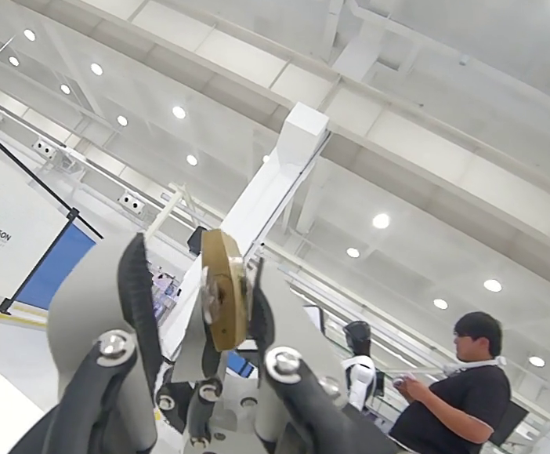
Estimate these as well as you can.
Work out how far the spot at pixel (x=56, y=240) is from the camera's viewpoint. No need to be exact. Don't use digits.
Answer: Three hundred twenty-six centimetres.
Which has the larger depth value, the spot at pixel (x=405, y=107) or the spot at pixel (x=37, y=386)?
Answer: The spot at pixel (x=405, y=107).
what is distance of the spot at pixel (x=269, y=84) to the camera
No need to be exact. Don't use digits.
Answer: Four hundred twenty-three centimetres.
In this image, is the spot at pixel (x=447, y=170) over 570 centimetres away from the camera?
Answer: No.
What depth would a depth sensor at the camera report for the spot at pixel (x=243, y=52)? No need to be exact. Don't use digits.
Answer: Four hundred thirty-six centimetres.
